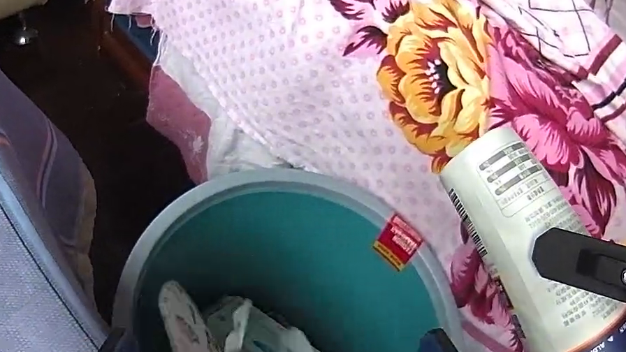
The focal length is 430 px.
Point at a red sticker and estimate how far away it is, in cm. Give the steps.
Location: (398, 241)
Endpoints: (381, 228), (414, 257)
Apparent size = √((414 - 381)² + (257 - 228)²) = 44 px
Actual size ≈ 3.4 cm
Distance from the camera = focal length × actual size / apparent size = 430 × 3.4 / 44 = 33.2 cm
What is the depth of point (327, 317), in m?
0.430
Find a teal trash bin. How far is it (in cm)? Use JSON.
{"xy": [351, 253], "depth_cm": 35.8}
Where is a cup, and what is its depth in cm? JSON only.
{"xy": [514, 246], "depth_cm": 14.7}
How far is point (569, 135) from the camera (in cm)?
23.5
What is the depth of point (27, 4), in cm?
76.0
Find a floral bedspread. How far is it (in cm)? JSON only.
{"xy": [358, 16], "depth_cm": 27.3}
